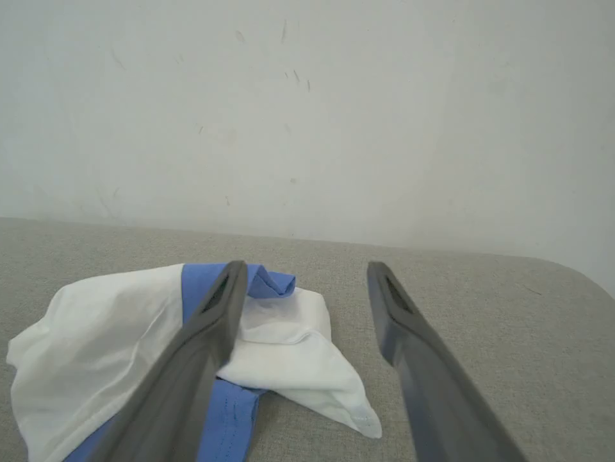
(1) Let me know the depth of the spot at pixel 192,159. [centimeters]
Solution: 55.3 centimeters
(2) Let me know the depth of the spot at pixel 537,179. [centimeters]
Solution: 49.3 centimeters
(3) Let me know the depth of the spot at pixel 75,370. [centimeters]
Solution: 18.6 centimeters
(4) Let me know the depth of the spot at pixel 41,207. [centimeters]
Solution: 66.1 centimeters
(5) Let me know the depth of the spot at pixel 382,224. [centimeters]
Solution: 57.2 centimeters
(6) Let me know the depth of the spot at pixel 466,326. [centimeters]
Solution: 31.5 centimeters
(7) Could you estimate how far the spot at pixel 70,401 is from the camera in centimeters?
Solution: 18.8 centimeters
